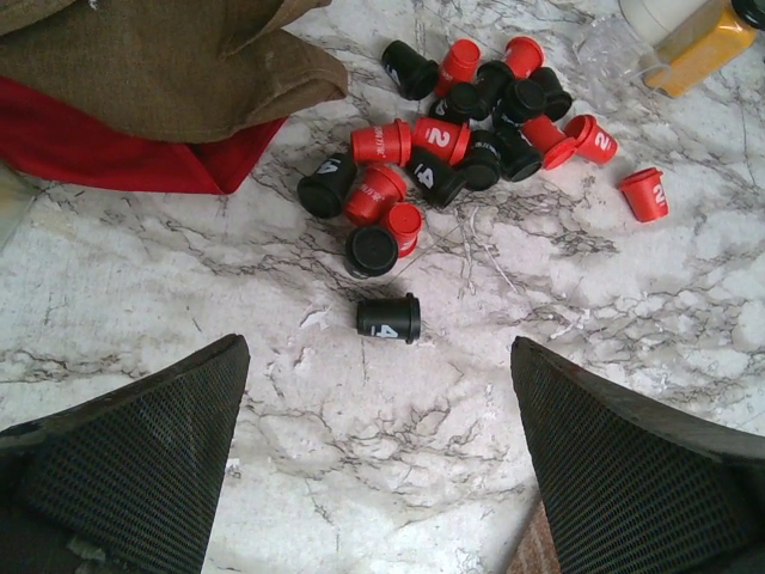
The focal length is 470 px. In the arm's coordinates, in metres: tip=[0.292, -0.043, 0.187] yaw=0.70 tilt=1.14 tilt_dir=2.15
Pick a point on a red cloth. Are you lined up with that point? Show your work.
Red cloth: pixel (51, 140)
Where the gripper would land, going straight down: (301, 377)
Error right in the image ≈ -0.165 m
Error up in the image ≈ 0.141 m
Image right, in the arm's axes = (cos(yaw), sin(yaw)) = (cos(0.70), sin(0.70)) = (0.765, 0.644)
Image up, in the arm's axes = (-sin(yaw), cos(yaw)) = (-0.644, 0.765)
Move = error right * image right + error up * image up = -0.165 * (0.765, 0.644) + 0.141 * (-0.644, 0.765) = (-0.217, 0.002) m
Goal = tip + move = (0.292, -0.043) + (-0.217, 0.002) = (0.075, -0.041) m
Distance to move = sqrt((-0.217)^2 + 0.002^2) = 0.217 m
Lined up (within 0.02 m)? 0.217 >= 0.02, so no
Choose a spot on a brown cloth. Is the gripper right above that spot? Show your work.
Brown cloth: pixel (169, 71)
Where the gripper would land, going straight down: (301, 377)
Error right in the image ≈ -0.100 m
Error up in the image ≈ 0.194 m
Image right, in the arm's axes = (cos(yaw), sin(yaw)) = (cos(0.70), sin(0.70)) = (0.765, 0.644)
Image up, in the arm's axes = (-sin(yaw), cos(yaw)) = (-0.644, 0.765)
Move = error right * image right + error up * image up = -0.100 * (0.765, 0.644) + 0.194 * (-0.644, 0.765) = (-0.201, 0.084) m
Goal = tip + move = (0.292, -0.043) + (-0.201, 0.084) = (0.091, 0.041) m
Distance to move = sqrt((-0.201)^2 + 0.084^2) = 0.218 m
Lined up (within 0.02 m)? 0.218 >= 0.02, so no
